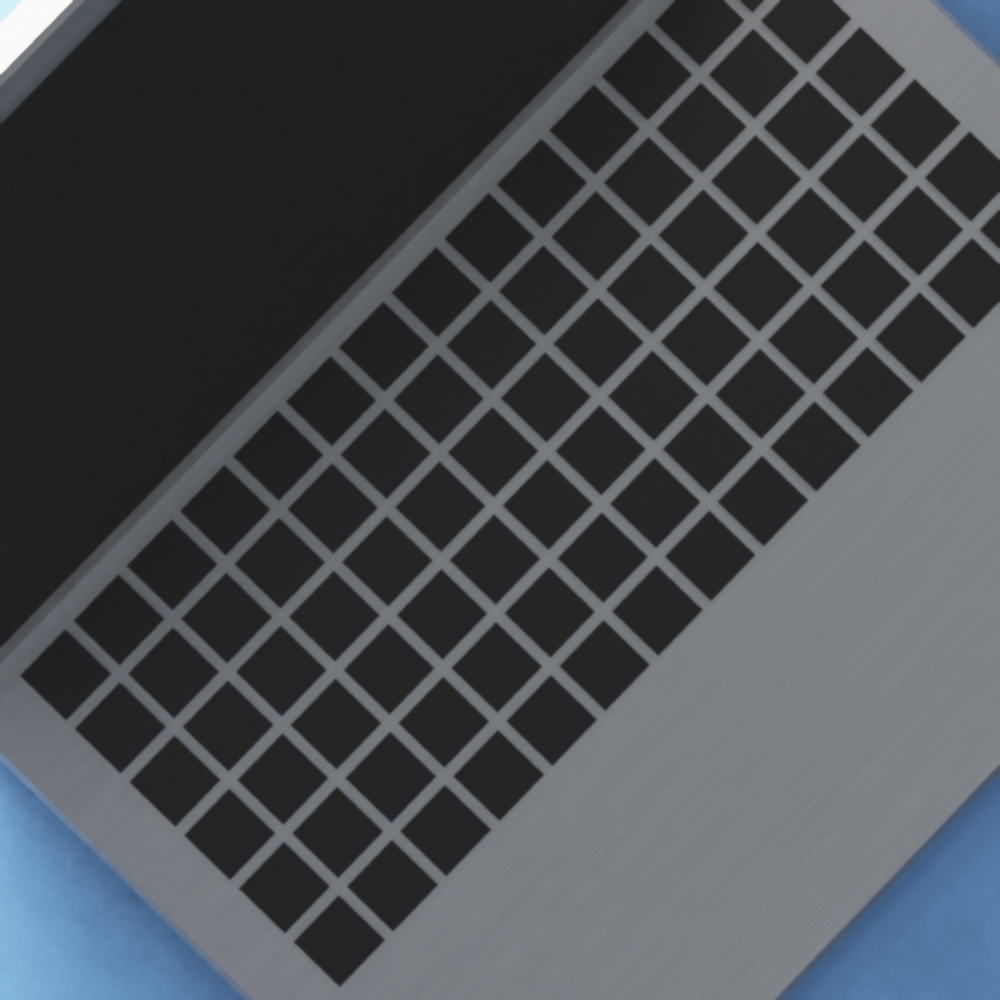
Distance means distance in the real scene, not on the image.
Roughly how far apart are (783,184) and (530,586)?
11.9 centimetres

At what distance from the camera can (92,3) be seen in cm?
32.9

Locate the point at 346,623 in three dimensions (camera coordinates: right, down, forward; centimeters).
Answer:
(-3.8, 3.1, 50.1)

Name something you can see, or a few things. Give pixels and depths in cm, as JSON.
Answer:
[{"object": "laptop", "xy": [501, 476], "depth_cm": 50.2}]

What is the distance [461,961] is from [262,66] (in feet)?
0.760

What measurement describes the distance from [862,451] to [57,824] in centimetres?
22.5

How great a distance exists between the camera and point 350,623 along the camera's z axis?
0.501 meters

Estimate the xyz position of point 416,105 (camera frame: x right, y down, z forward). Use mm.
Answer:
(-19, -88, 448)

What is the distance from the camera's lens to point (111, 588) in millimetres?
501

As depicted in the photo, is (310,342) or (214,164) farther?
(310,342)

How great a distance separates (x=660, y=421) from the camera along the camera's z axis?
0.502 metres

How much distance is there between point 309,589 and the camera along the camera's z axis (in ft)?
1.646

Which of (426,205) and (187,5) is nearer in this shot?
(187,5)

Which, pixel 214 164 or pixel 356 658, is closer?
pixel 214 164

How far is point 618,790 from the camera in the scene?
1.642 feet

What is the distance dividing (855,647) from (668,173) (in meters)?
0.127

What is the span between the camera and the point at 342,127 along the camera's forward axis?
16.87 inches

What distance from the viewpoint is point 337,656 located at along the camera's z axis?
500 millimetres
